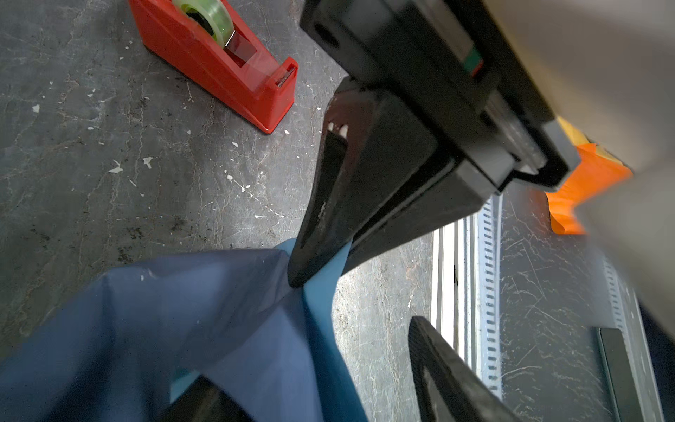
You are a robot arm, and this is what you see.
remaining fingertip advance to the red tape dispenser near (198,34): 0.19 m.
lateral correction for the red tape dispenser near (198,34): Left.
